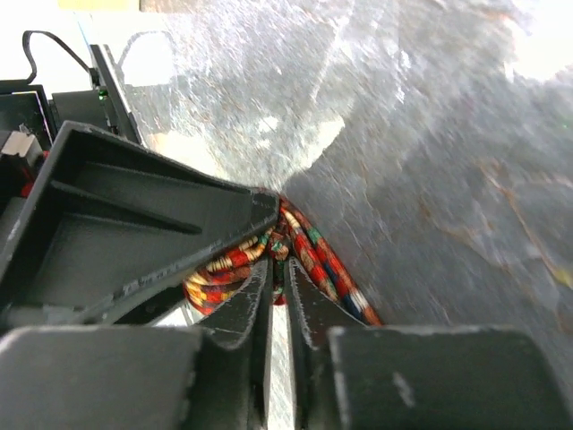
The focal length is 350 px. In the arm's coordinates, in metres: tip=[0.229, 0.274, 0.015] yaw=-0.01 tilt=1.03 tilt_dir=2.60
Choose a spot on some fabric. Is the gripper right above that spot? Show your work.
Fabric: pixel (216, 281)
Going straight down, the gripper lands at: (280, 264)
Error right in the image ≈ -0.005 m
Error up in the image ≈ 0.000 m
Image right, in the arm's axes = (cos(yaw), sin(yaw)) = (cos(-0.01), sin(-0.01)) = (1.000, -0.010)
Image up, in the arm's axes = (-sin(yaw), cos(yaw)) = (0.010, 1.000)
Move = error right × image right + error up × image up = -0.005 × (1.000, -0.010) + 0.000 × (0.010, 1.000) = (-0.005, 0.000) m
Target = tip + move = (0.229, 0.274) + (-0.005, 0.000) = (0.224, 0.274) m
Length of the move = √((-0.005)² + 0.000²) = 0.005 m
Lined up (within 0.02 m)? 0.005 < 0.02, so yes
